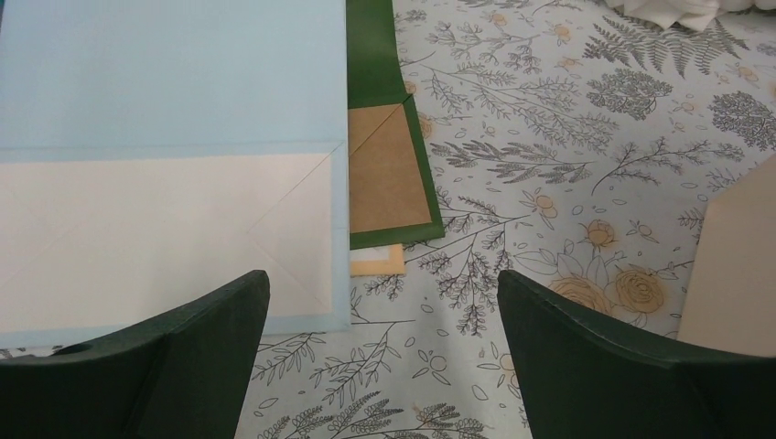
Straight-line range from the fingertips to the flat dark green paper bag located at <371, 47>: 201 mm.
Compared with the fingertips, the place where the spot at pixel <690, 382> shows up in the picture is lower.
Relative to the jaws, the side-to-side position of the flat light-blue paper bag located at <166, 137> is 131 mm left.
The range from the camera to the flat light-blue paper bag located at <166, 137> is 232 mm.
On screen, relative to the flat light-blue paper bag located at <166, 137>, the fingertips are lower.
